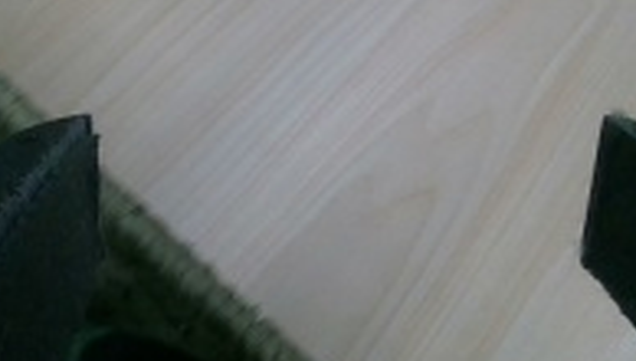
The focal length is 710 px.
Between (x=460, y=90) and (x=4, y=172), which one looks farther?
(x=460, y=90)

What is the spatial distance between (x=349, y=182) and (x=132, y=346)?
0.326 feet

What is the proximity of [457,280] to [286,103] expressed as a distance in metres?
0.09

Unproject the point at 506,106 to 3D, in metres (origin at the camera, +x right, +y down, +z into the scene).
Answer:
(0.073, -0.029, 0.280)

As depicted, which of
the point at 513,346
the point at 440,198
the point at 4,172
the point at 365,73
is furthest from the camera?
the point at 365,73

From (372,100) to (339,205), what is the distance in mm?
46

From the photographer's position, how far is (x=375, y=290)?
251 millimetres

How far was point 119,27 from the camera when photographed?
0.30m

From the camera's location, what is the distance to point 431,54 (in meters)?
0.29

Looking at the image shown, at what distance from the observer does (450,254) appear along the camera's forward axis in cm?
25.6

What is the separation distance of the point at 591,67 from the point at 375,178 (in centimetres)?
10.1

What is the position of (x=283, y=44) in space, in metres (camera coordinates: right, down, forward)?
(-0.015, -0.057, 0.293)

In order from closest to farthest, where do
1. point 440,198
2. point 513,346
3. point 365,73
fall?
point 513,346, point 440,198, point 365,73

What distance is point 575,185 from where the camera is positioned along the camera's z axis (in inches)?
10.51

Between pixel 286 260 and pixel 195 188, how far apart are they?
44mm

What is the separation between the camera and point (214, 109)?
280 mm

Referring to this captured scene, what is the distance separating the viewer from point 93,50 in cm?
29.1

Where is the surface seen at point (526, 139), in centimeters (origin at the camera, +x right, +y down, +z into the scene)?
(7.9, -1.6, 27.5)

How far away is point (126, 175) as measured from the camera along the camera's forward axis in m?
0.27

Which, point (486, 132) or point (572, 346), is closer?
point (572, 346)

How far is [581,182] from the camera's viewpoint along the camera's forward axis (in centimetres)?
26.8

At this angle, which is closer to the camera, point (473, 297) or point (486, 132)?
point (473, 297)

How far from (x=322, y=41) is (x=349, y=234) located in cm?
8.4
